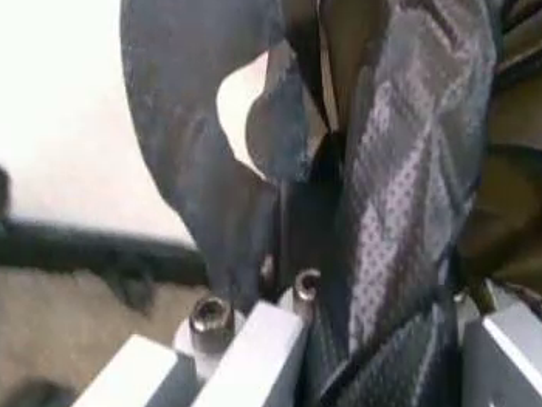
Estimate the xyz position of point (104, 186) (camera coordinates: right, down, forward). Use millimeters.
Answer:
(-155, -13, 482)

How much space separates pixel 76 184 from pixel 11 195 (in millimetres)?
65

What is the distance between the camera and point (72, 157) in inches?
18.07

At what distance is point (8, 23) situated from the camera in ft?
1.25

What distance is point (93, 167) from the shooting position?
467 millimetres

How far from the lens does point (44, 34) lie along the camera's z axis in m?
0.39

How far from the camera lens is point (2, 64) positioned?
403 mm

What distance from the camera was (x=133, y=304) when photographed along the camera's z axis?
0.54 m

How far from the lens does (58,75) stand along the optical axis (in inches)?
16.06

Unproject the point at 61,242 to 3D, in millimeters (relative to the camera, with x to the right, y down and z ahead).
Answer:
(-212, 29, 525)

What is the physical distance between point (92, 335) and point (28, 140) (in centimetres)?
16.0

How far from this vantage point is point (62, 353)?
1.658 feet

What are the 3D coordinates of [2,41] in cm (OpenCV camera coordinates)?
(-20.4, -9.4, 39.0)

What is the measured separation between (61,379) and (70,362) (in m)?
0.01

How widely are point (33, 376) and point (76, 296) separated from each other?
0.07m

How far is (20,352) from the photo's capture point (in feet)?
1.64
